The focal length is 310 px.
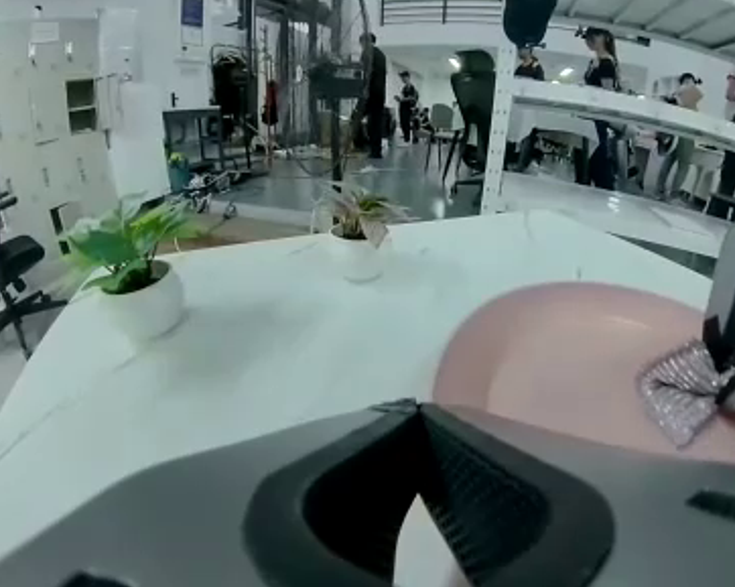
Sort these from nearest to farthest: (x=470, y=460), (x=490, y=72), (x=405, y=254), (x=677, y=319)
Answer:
(x=470, y=460), (x=677, y=319), (x=405, y=254), (x=490, y=72)

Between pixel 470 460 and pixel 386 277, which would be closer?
pixel 470 460

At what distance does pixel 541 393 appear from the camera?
16.9cm

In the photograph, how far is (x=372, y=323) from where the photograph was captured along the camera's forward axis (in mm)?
234

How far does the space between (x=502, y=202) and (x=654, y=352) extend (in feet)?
2.688

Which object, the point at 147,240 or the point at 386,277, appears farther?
the point at 386,277

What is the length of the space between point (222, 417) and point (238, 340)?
0.067 meters

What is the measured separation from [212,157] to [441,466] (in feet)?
12.606

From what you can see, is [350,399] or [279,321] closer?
[350,399]

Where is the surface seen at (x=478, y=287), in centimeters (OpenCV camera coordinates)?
(10.4, -0.5, 27.6)

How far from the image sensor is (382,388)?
180 mm

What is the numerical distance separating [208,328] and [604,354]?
0.979 ft

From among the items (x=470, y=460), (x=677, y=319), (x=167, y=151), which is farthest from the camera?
(x=167, y=151)

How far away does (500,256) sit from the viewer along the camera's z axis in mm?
330

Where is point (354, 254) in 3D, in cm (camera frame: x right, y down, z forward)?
(-1.2, -3.3, 26.5)

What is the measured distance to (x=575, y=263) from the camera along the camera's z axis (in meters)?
0.311

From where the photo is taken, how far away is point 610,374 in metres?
0.170

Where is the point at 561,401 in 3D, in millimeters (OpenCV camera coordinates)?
(115, 69, 161)

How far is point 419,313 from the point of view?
24.3cm

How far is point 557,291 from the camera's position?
0.706 feet

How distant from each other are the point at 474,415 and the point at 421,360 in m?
0.097

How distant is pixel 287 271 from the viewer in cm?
30.7

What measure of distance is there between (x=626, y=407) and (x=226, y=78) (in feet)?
13.810
